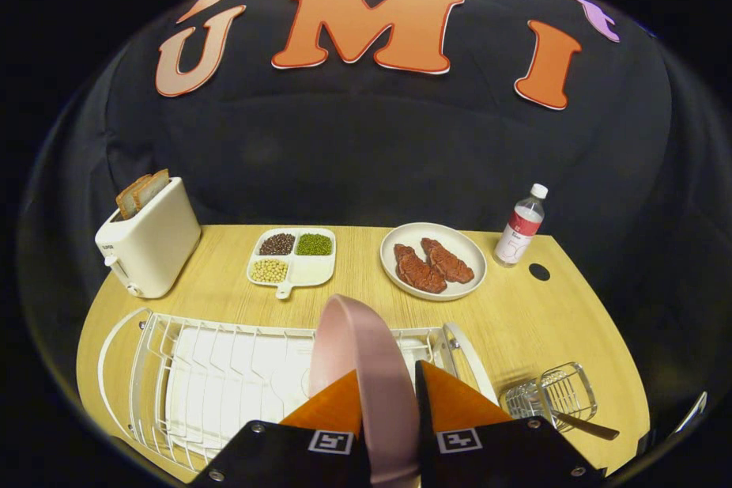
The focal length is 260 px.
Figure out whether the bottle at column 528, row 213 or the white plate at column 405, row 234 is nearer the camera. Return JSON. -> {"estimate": "bottle"}
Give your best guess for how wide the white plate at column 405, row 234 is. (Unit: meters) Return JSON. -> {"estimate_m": 0.194}
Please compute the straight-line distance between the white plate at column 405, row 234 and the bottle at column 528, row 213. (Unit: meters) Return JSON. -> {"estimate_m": 0.244}
